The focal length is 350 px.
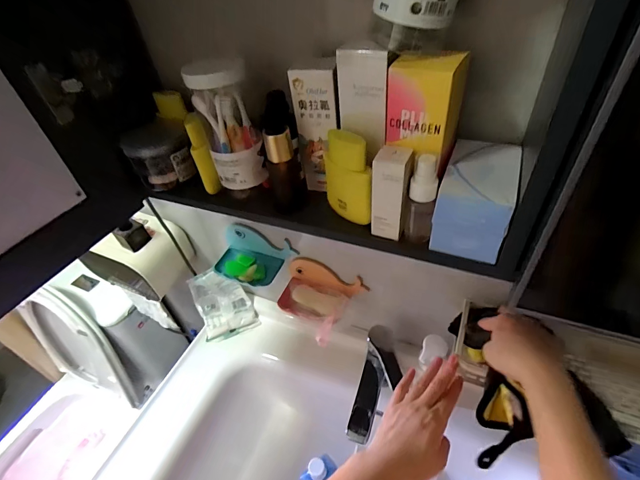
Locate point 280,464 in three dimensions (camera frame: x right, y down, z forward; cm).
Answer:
(-8.2, 46.5, 71.5)

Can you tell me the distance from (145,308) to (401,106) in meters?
0.859

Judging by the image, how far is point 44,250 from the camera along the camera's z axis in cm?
39.2

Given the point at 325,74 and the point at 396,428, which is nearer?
the point at 325,74

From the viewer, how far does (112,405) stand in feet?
4.340

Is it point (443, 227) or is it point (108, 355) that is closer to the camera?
point (443, 227)

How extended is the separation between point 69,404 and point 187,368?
0.878 m

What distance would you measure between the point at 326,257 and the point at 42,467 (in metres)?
1.326

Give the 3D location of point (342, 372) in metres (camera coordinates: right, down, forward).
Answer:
(0.052, 0.310, 0.810)

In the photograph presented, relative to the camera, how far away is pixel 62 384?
123.8cm

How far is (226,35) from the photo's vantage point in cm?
51.7

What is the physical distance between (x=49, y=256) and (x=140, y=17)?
31.9 cm

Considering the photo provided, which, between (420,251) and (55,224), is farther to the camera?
(55,224)

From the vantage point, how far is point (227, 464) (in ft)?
2.184

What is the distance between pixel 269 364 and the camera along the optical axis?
754 mm

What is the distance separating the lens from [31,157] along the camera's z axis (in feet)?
1.250

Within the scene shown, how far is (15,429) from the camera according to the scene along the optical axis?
113.3cm

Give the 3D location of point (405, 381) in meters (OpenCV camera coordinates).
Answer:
(0.115, 0.190, 0.465)

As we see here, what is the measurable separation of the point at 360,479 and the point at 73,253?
41.8 cm

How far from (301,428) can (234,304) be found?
1.011 feet

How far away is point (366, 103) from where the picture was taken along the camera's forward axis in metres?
0.321

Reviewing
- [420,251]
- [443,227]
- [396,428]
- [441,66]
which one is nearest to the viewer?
[441,66]

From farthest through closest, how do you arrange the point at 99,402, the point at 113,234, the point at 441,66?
the point at 99,402, the point at 113,234, the point at 441,66
